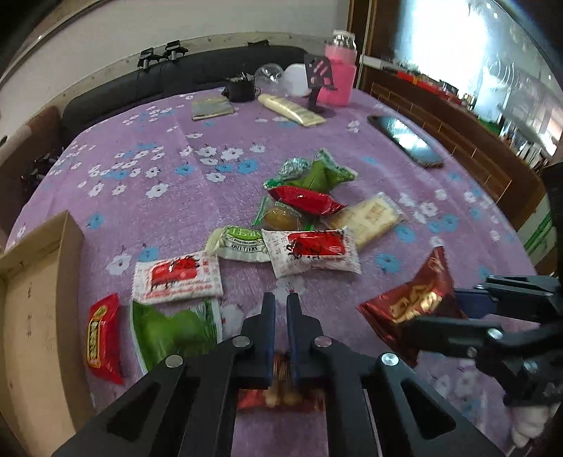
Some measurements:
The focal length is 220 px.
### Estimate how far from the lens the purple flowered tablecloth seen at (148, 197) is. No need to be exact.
About 202 mm.

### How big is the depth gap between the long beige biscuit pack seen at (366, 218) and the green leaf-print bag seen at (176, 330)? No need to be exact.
About 81 mm.

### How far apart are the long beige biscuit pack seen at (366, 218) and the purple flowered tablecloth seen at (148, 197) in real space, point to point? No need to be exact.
About 224 mm.

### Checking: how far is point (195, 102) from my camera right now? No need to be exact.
About 384 mm.

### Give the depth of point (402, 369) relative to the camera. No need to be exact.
About 57 mm.

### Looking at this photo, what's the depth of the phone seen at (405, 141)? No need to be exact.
About 297 mm.

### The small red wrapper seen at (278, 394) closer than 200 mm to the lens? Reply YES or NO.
YES.

